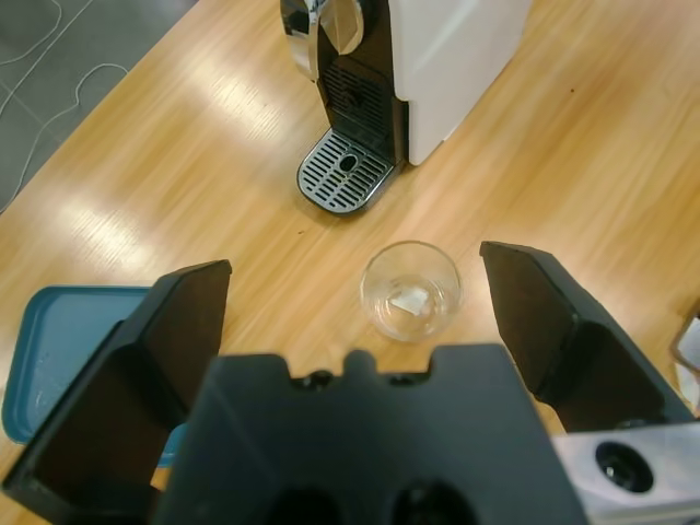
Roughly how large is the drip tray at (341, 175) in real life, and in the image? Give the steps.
True span ≈ 7.3 cm
Edges: (323, 207), (363, 147)
Span in the image = sqrt((363 - 323)^2 + (207 - 147)^2) = 72 px
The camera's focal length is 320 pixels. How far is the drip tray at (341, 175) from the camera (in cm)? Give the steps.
Distance = focal length * true span / span in the image = 320 * 7.3 / 72 = 32.4 cm
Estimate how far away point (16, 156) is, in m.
1.524
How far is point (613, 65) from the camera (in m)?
0.333
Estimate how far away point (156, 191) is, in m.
0.384
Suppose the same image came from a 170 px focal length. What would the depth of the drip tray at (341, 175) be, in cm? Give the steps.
Distance = focal length * true span / span in the image = 170 * 7.3 / 72 = 17.2 cm
